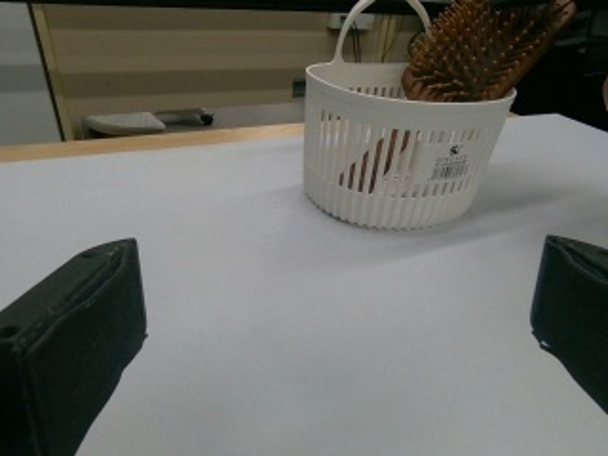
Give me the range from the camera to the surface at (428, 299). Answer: around 25.6 centimeters
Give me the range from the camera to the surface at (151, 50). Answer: around 128.5 centimeters
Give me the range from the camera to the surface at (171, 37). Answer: around 128.9 centimeters
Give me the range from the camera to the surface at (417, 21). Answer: around 166.5 centimeters
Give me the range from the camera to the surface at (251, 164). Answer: around 40.5 centimeters
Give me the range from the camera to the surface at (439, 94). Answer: around 31.6 centimeters
